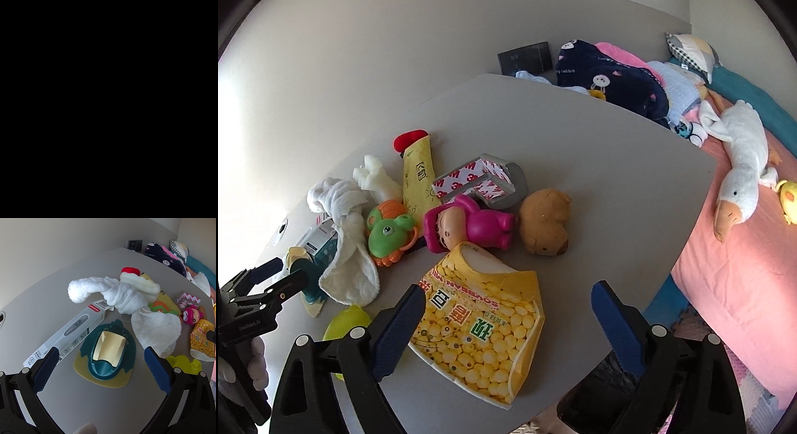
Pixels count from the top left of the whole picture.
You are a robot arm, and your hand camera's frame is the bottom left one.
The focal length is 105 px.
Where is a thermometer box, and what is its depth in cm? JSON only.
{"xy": [71, 332], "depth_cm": 13.0}
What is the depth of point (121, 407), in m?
0.100
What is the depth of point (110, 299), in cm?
15.2
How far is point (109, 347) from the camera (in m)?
0.101
